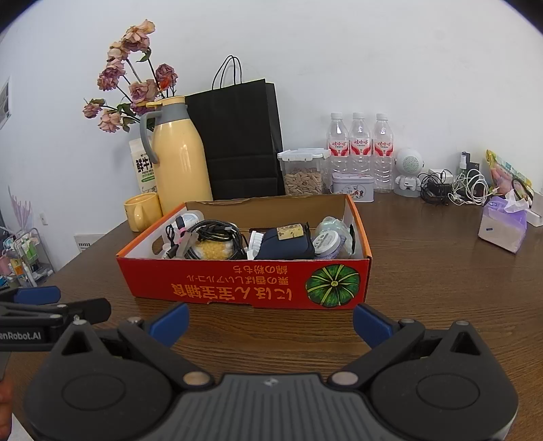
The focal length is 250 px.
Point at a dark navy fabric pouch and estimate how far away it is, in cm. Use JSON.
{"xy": [286, 246], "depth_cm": 30.2}
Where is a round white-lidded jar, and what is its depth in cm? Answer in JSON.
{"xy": [326, 243], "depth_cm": 31.5}
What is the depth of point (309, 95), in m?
0.626
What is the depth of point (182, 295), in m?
0.313
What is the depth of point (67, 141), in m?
0.863
